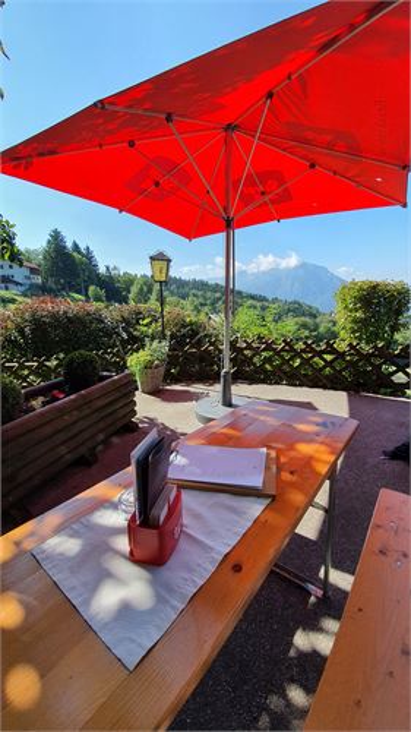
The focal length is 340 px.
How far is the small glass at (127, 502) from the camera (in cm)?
93.2
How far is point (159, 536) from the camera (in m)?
0.73
